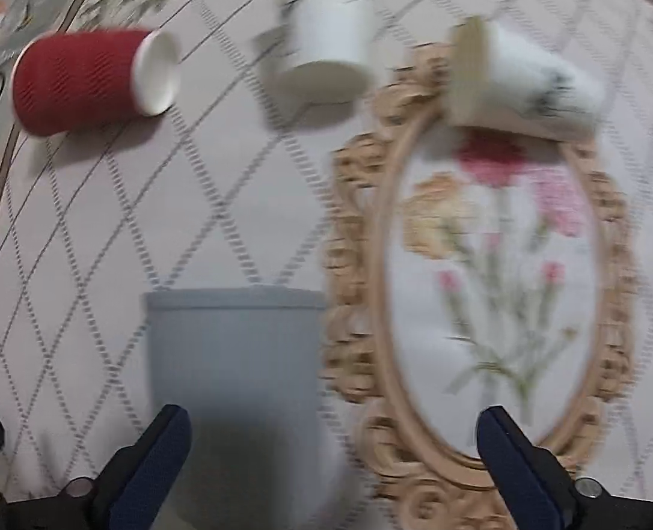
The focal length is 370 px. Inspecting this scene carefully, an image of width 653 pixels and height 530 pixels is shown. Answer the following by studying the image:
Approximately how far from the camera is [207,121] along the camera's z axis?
22.6cm

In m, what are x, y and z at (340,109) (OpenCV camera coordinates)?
(0.008, -0.099, 0.221)

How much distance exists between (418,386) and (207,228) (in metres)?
0.151

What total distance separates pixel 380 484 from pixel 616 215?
0.771 feet

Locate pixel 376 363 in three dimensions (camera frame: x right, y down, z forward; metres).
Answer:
(0.027, 0.053, 0.193)

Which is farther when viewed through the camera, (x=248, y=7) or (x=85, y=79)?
(x=248, y=7)

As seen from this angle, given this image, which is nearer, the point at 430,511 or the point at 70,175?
the point at 430,511

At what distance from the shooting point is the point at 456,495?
176mm

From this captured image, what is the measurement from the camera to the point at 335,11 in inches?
6.73

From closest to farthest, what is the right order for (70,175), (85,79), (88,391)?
(85,79) → (88,391) → (70,175)

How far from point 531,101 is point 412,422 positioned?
0.187 metres

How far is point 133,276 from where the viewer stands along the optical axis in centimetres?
21.2

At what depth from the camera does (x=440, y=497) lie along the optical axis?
176 mm

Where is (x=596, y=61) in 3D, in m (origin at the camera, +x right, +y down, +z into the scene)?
(0.229, -0.186, 0.221)

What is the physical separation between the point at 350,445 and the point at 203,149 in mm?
200

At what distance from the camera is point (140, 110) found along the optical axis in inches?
7.94

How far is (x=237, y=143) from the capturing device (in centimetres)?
22.1

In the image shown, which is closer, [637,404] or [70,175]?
[637,404]

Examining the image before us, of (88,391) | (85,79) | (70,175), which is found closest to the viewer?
(85,79)

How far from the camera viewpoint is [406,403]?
0.618 feet

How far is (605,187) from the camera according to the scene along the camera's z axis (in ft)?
0.663

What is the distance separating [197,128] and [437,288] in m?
0.182

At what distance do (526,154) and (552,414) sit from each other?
16.5cm
